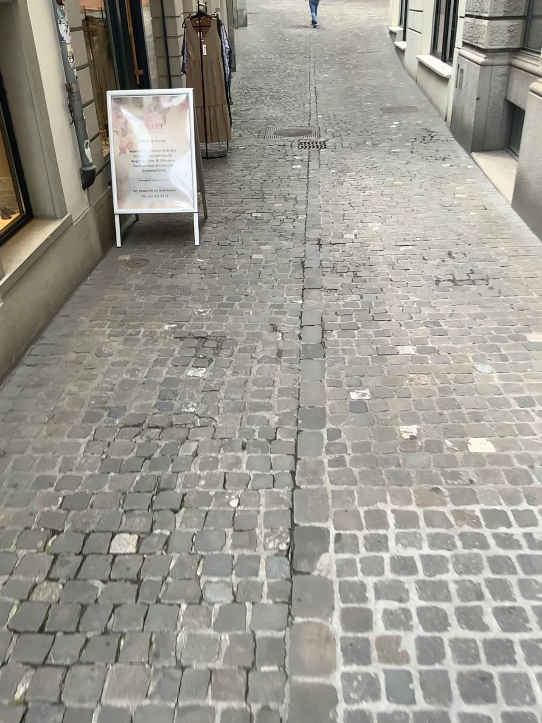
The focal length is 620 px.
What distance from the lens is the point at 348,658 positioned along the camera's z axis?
167cm

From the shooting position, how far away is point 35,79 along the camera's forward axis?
11.7 ft

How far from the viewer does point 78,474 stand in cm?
238

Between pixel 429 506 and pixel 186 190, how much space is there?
11.1 feet

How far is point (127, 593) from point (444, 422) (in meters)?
1.44

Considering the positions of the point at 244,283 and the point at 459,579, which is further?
the point at 244,283

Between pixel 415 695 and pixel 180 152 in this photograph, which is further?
pixel 180 152

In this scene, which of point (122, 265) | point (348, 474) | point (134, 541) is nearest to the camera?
point (134, 541)

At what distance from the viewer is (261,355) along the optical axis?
320 cm

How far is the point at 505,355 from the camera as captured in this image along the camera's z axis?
3.08 m

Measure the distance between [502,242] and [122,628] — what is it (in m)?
3.96

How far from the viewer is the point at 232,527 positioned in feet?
6.94

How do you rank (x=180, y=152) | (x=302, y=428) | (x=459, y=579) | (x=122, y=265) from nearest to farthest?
(x=459, y=579) → (x=302, y=428) → (x=122, y=265) → (x=180, y=152)

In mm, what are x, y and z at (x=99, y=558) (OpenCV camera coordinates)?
(-558, 641, 2010)

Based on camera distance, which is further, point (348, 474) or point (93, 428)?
point (93, 428)

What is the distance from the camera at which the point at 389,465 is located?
2.37 m

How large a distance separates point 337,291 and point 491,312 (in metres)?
0.93

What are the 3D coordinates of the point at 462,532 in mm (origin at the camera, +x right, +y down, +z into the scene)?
(629, 564, 2042)

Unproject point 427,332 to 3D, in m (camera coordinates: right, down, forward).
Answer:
(0.85, -0.16, 3.35)

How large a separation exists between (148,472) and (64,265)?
1951 mm

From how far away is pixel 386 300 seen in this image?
3.75m

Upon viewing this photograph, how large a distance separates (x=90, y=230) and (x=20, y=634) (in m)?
3.32

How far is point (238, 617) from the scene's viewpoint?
1794 mm
